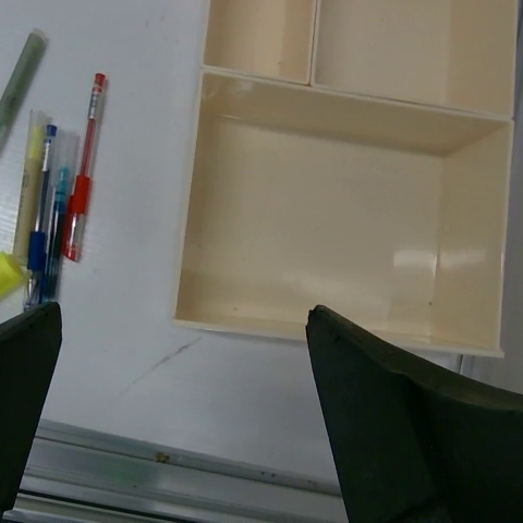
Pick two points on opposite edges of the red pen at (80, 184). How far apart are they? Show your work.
Actual span ≈ 14.7 cm
Edge pixels: (69, 258), (98, 74)
Apparent span = sqrt((98 - 69)^2 + (258 - 74)^2) = 186 px
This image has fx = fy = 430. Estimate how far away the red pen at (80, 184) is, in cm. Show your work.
Depth = focal length * actual span / apparent span = 430 * 14.7 / 186 = 34.0 cm
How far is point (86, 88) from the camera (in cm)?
33.9
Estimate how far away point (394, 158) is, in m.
0.359
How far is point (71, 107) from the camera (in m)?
0.336
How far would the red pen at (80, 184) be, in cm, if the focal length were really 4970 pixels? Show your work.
Depth = focal length * actual span / apparent span = 4970 * 14.7 / 186 = 392.8 cm
